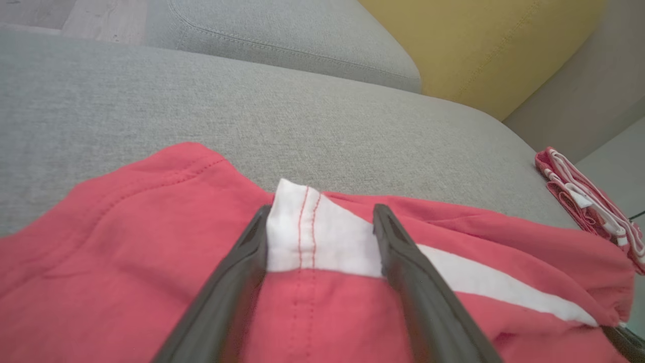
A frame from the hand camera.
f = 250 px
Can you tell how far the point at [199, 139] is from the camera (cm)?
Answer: The point at [199, 139] sits about 15.2 centimetres away.
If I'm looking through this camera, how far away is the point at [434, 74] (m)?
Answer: It's about 0.587 metres away.
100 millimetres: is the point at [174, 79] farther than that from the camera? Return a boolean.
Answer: true
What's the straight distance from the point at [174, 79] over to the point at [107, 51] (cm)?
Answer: Approximately 5.8 centimetres.
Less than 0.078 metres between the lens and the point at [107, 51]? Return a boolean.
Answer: false
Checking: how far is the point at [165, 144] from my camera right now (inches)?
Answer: Maybe 5.5 inches.
